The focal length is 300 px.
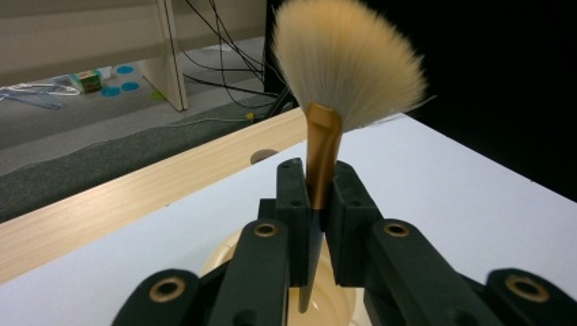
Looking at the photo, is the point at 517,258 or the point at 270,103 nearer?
the point at 517,258

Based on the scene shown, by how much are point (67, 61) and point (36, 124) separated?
506 millimetres

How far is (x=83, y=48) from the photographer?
4.089ft

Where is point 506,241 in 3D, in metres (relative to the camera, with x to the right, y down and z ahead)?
(0.235, 0.084, 0.312)

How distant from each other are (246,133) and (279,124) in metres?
0.060

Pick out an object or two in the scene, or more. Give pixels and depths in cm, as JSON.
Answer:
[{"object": "fan brush", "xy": [320, 156], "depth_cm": 9.1}]

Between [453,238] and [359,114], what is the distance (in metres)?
0.292

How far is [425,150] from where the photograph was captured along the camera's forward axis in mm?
426

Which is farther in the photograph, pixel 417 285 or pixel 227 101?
pixel 227 101

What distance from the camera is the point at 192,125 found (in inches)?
63.11

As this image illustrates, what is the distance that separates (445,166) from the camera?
0.401 m

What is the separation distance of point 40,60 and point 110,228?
1.285 m

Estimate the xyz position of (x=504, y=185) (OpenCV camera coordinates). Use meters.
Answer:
(0.281, 0.030, 0.378)

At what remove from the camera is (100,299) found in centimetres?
24.1

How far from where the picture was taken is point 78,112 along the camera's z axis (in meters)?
1.618

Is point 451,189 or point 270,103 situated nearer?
point 451,189

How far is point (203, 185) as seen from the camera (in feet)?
1.237

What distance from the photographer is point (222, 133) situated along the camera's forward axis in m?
1.562
